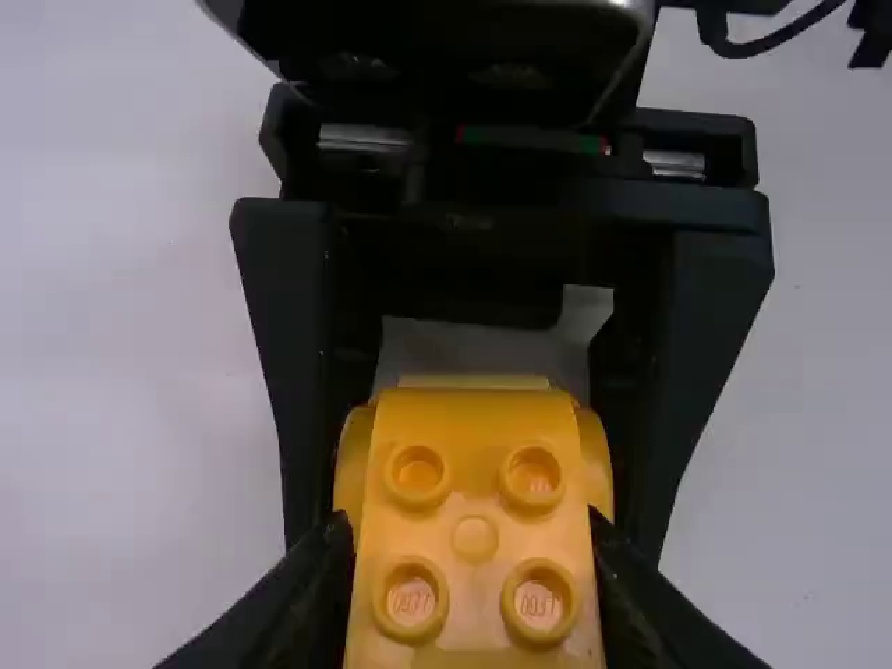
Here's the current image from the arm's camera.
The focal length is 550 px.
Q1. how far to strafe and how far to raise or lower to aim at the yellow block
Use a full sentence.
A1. In the wrist camera view, aligning the jaws with the yellow block takes a move of 0.1cm right and 1.7cm up.

